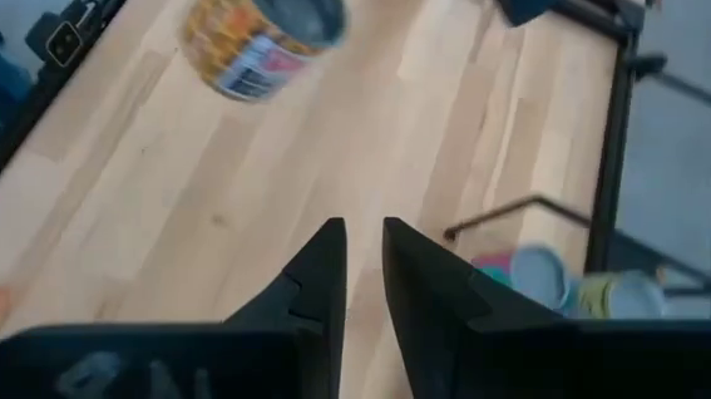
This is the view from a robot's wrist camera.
Determine the axial distance between the fingertips and the held can near [261, 23]. I need it in metres. Answer: 0.090 m.
For the fingers to point straight at the held can near [261, 23], how much horizontal and vertical travel is needed? I need it in metres. Answer: Left 0.037 m / up 0.054 m.
